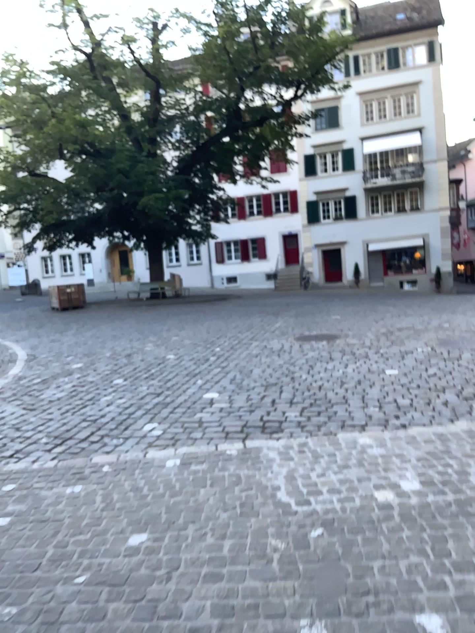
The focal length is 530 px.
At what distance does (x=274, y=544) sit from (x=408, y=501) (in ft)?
2.73

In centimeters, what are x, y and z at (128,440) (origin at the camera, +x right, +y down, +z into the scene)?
(-87, 106, 429)

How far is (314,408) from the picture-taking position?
182 inches

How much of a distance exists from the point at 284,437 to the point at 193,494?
45.8 inches

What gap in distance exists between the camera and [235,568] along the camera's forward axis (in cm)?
234

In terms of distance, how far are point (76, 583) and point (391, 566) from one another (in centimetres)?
136

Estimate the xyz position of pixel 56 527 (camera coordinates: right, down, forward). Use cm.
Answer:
(-96, 116, 283)

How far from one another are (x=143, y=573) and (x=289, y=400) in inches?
107

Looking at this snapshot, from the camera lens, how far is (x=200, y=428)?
14.7ft

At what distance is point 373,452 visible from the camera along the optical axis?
3646 millimetres

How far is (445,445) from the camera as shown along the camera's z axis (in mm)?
3646

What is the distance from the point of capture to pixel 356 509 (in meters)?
2.83

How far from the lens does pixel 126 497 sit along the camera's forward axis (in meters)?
3.16

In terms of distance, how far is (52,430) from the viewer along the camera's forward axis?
4.66m

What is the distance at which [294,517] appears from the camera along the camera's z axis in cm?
278

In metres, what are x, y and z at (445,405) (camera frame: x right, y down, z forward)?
(1.65, 0.76, 4.19)
